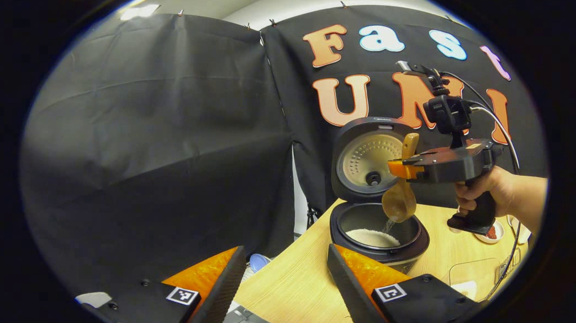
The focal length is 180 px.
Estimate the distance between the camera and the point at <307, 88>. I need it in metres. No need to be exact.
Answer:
0.99 meters.
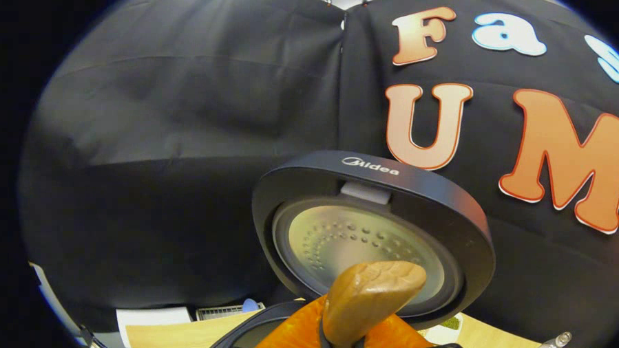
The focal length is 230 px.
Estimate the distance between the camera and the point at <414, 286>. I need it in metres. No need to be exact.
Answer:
0.07 meters.
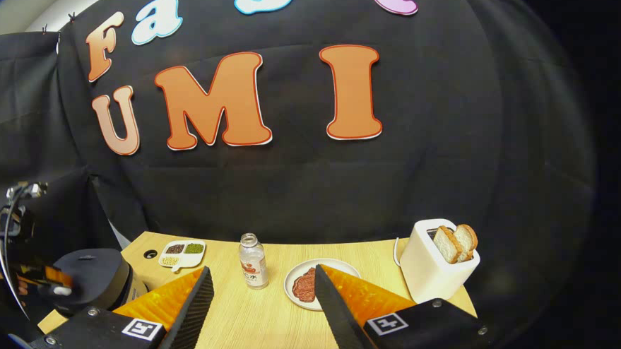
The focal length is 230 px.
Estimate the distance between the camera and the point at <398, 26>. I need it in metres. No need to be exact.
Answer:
0.50 meters.
